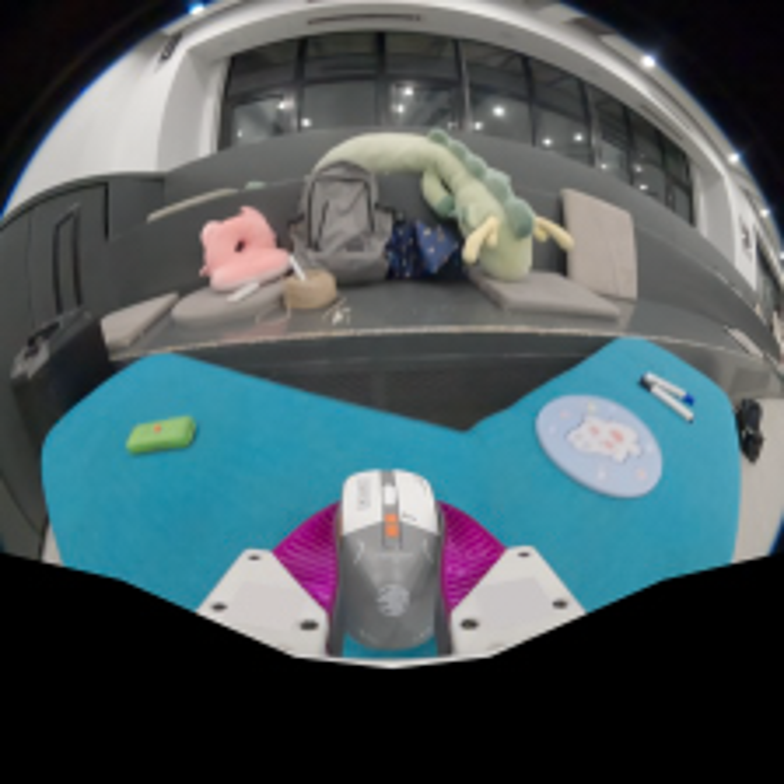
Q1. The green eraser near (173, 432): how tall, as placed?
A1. 2.4 centimetres

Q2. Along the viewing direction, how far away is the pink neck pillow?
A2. 92.4 centimetres

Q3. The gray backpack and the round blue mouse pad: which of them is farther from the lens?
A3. The gray backpack

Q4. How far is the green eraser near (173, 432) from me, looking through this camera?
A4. 31.2 centimetres

